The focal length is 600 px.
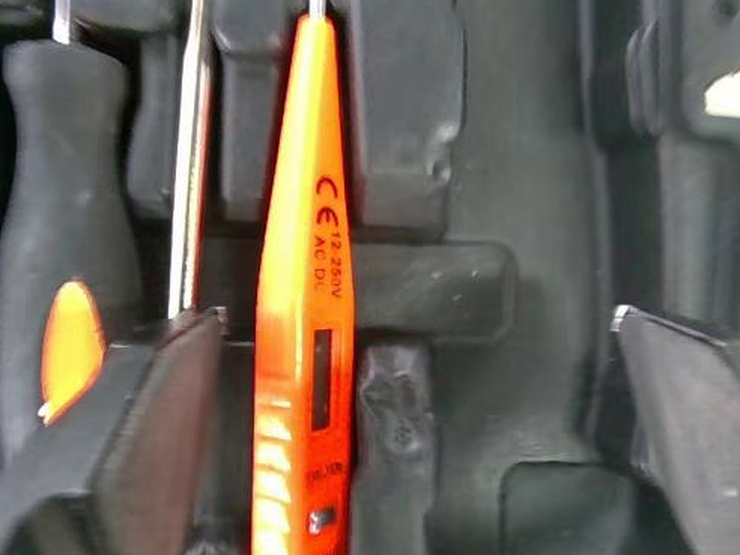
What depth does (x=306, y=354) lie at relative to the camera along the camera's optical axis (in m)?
0.093

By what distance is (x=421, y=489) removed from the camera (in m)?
0.099

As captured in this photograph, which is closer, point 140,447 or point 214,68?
point 140,447

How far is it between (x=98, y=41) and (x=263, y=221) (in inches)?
1.54

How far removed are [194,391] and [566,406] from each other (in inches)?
2.78

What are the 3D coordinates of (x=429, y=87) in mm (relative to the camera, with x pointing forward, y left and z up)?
(99, -10, 31)

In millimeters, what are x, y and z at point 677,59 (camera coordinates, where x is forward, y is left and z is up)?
(100, -52, 37)

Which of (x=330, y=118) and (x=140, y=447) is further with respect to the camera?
(x=330, y=118)

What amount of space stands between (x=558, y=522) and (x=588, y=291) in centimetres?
4.6

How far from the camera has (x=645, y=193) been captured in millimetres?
109

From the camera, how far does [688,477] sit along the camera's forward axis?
0.082 m

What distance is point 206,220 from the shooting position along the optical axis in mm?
103

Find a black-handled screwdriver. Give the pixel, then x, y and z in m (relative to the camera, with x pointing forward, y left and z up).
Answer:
(59,233), at (0.092, 0.048, 0.007)

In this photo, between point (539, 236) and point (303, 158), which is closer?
point (303, 158)

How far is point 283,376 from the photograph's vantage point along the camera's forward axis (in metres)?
0.092

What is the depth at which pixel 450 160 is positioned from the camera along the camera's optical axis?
99mm

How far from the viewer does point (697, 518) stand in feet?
0.263

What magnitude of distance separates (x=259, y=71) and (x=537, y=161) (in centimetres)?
5.5
